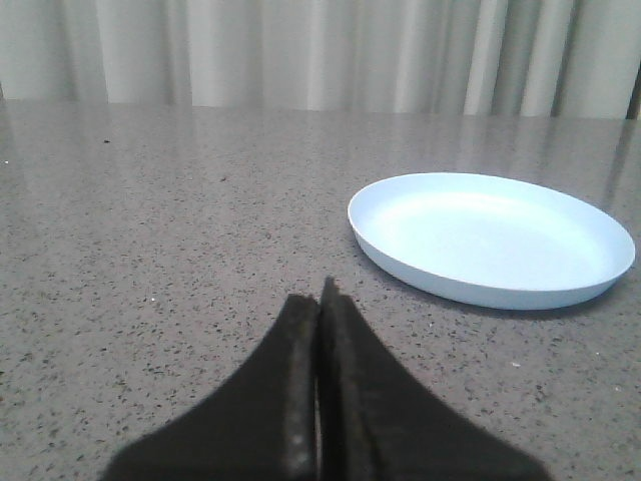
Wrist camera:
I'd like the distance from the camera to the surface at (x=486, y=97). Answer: 29.1 inches
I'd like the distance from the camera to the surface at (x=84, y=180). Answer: 17.3 inches
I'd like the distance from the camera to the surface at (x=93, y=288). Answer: 11.2 inches
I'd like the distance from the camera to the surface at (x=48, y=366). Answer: 8.8 inches
